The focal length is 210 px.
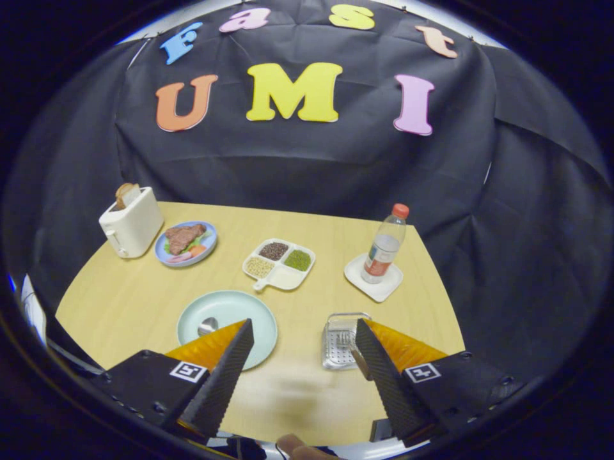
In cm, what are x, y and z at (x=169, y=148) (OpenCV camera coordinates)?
(-61.2, -41.6, 68.4)

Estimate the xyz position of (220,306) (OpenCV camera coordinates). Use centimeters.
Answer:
(-18.6, 18.5, 38.2)

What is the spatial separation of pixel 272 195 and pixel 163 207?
0.494 meters

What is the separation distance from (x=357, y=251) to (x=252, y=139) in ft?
1.947

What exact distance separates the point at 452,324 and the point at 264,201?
0.820 m

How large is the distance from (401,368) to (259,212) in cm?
71.0

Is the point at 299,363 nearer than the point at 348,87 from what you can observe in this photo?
Yes

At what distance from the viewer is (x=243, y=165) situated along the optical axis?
753 millimetres

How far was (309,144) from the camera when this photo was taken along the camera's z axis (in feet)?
2.276

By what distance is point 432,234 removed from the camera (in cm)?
84.5

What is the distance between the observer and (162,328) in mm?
307

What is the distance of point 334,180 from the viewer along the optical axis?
767 millimetres

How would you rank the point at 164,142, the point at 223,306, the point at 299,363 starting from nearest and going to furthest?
the point at 299,363
the point at 223,306
the point at 164,142

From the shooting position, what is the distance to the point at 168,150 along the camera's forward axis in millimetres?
689

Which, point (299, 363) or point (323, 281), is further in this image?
point (323, 281)

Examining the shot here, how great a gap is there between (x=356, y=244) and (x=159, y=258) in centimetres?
57.2

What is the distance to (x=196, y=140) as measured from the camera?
0.680 m

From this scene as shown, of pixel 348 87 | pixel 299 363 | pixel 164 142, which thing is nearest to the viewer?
pixel 299 363

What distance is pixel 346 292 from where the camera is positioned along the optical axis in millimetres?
445

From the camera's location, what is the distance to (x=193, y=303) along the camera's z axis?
358 mm

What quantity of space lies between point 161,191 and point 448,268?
1.524 m

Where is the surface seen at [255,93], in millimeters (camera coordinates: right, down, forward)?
(-195, -583, 579)

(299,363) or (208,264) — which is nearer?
(299,363)
